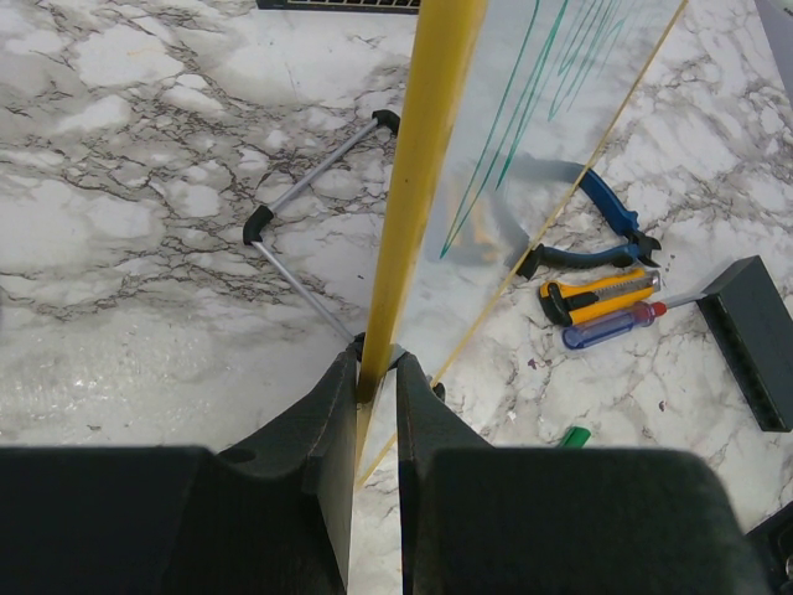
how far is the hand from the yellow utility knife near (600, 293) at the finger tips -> 314 mm
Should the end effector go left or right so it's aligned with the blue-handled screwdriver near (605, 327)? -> Right
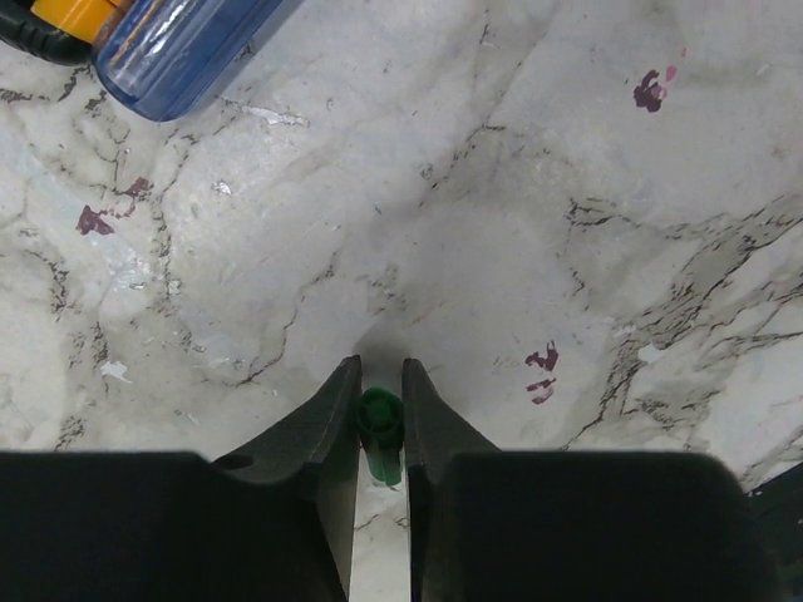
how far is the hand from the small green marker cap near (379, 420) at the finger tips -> 22 mm
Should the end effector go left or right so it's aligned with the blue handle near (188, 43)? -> Left
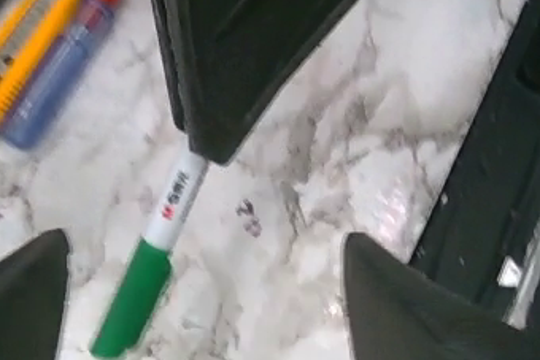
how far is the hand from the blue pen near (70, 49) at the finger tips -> 230 mm
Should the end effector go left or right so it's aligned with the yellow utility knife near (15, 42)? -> Left
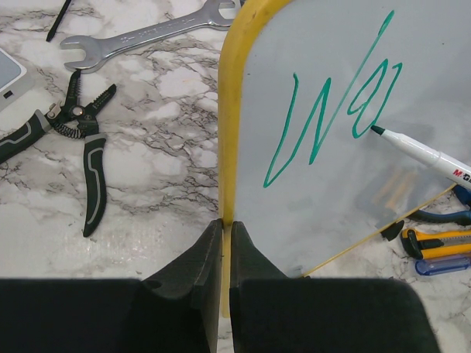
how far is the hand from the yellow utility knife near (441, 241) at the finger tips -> 347 mm
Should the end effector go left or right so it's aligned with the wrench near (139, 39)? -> Left
